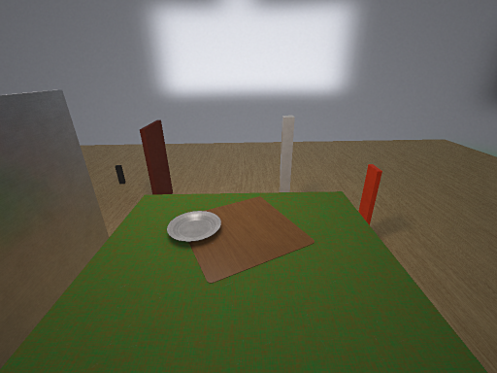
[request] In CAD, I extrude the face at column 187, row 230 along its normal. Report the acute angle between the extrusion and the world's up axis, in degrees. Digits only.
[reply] 0
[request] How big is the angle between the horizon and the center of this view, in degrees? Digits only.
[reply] 25
